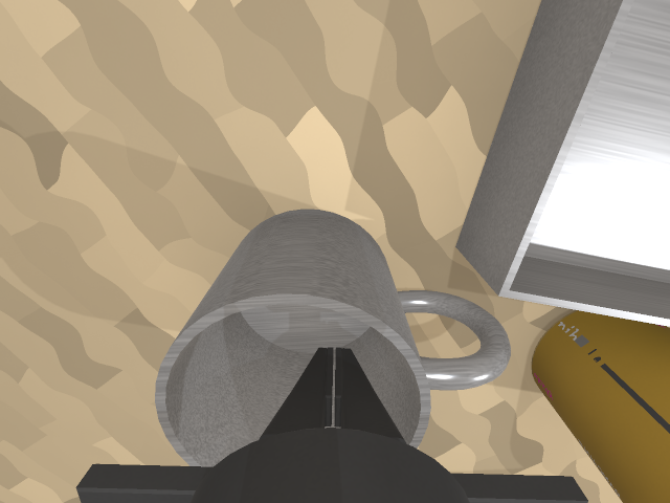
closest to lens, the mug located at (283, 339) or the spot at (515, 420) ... the mug located at (283, 339)
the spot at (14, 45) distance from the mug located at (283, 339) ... 166mm
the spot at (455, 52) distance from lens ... 141mm
